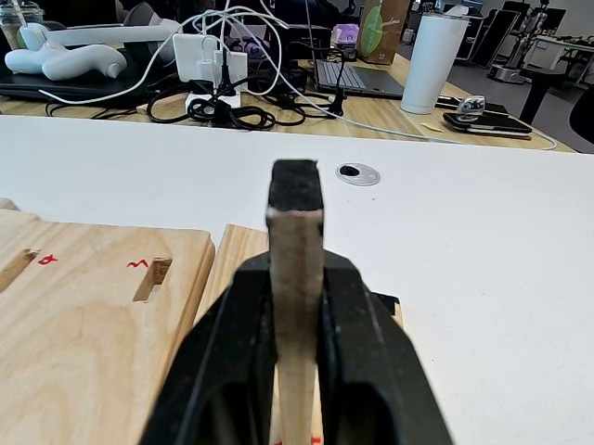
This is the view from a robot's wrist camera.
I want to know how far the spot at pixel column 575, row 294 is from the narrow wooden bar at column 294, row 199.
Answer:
roughly 0.30m
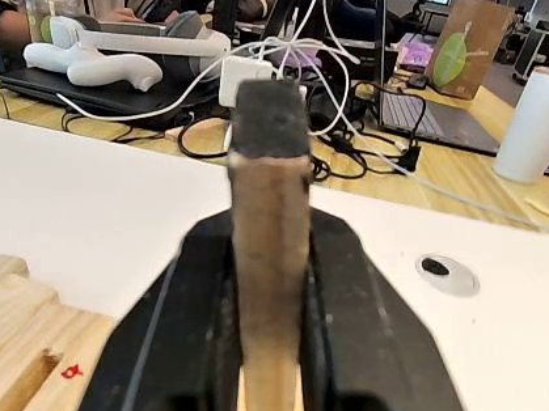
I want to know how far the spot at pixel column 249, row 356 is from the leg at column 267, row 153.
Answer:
roughly 0.04m
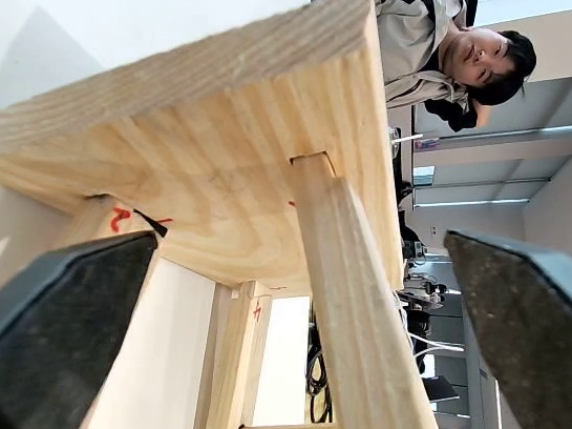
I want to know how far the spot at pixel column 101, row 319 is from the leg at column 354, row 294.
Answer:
roughly 0.06m
